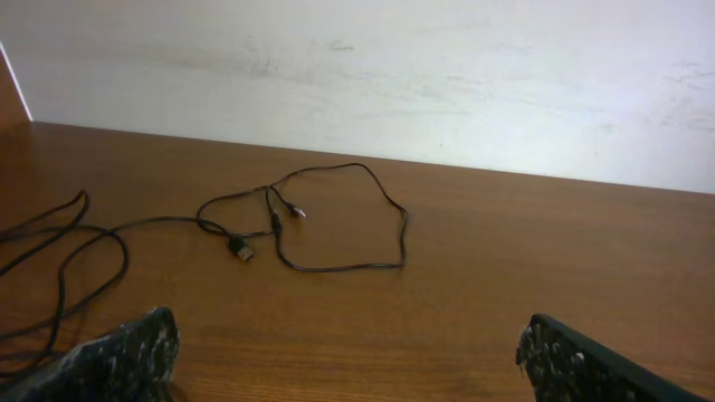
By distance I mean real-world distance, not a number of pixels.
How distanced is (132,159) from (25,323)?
313mm

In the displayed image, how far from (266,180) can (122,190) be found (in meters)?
0.182

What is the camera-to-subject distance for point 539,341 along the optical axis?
9.1cm

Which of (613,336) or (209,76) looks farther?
(209,76)

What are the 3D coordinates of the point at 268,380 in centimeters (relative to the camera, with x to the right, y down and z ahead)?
(-6.5, 12.9, 26.2)

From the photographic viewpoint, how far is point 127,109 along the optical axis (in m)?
0.611

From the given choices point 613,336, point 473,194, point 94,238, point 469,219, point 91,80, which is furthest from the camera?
point 91,80

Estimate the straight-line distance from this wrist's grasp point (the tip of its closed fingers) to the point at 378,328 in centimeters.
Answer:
23.1

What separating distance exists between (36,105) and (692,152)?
3.700ft

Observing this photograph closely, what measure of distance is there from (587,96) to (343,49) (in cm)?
39.6

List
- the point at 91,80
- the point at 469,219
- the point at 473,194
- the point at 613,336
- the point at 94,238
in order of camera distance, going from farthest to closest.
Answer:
the point at 91,80 > the point at 473,194 > the point at 469,219 > the point at 94,238 > the point at 613,336

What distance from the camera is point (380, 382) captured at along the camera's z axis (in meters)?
0.269

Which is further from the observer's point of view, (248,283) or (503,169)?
(503,169)

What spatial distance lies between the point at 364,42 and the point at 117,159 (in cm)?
40.8

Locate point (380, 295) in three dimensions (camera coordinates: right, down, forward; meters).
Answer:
(0.021, 0.089, 0.347)

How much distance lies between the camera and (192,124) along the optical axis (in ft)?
2.033

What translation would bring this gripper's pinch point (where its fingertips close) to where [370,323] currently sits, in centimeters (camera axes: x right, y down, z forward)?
(1.2, 7.2, 22.2)

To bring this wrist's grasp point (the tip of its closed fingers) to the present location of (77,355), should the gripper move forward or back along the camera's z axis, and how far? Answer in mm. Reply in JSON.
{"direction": "back", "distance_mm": 29}

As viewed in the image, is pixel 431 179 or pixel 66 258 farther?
pixel 431 179

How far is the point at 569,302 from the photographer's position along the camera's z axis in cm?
36.7

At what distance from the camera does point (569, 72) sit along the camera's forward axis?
559 mm

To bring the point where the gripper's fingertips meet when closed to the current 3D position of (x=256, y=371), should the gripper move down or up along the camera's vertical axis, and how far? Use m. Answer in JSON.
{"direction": "down", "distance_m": 0.092}

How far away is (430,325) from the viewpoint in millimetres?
322

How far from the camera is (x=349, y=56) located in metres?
0.559

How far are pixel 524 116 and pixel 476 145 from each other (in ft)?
0.289

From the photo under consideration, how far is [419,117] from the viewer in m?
0.602

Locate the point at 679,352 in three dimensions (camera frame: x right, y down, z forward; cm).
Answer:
(29.0, 13.6, 32.4)
